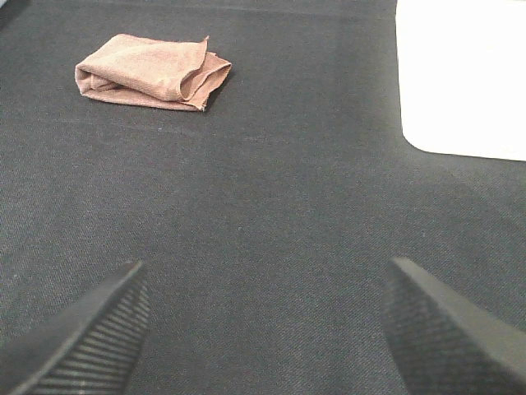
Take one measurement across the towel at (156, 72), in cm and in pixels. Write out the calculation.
Real size ≈ 19.0 cm
Edge pixels: (75, 69), (226, 75)
Size in pixels = sqrt((226 - 75)^2 + (75 - 69)^2) = 151 px
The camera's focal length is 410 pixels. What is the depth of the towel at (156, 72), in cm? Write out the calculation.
Depth = focal length * real size / size in pixels = 410 * 19.0 / 151 = 51.6 cm
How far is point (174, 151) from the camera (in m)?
0.486
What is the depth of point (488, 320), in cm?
8.4
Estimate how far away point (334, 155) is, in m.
0.475
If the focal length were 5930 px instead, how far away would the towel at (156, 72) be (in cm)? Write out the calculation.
Depth = focal length * real size / size in pixels = 5930 * 19.0 / 151 = 746.2 cm
